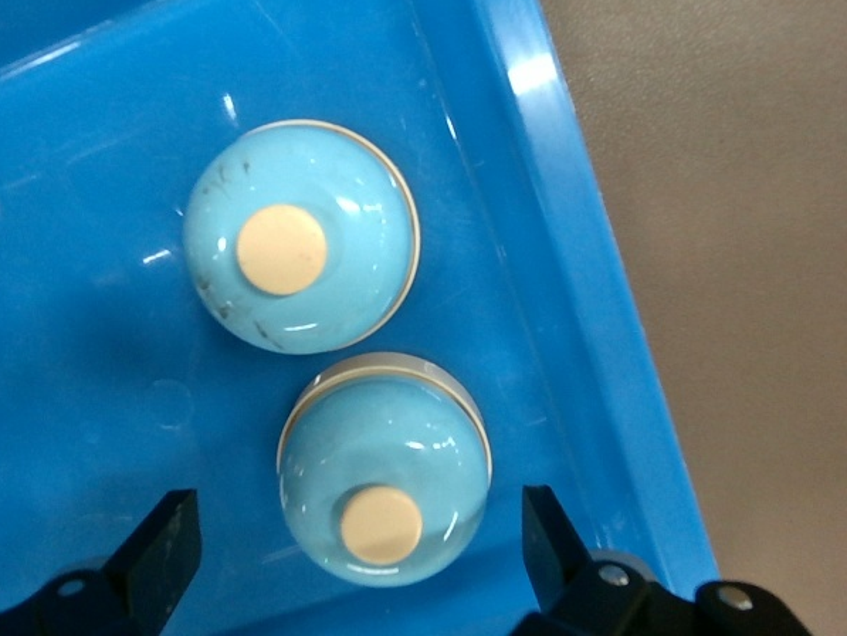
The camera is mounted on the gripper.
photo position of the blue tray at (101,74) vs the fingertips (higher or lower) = Higher.
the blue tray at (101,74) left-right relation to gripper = Left.
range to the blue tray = 15.7 centimeters.
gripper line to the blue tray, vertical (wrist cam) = 12.4 centimeters up.
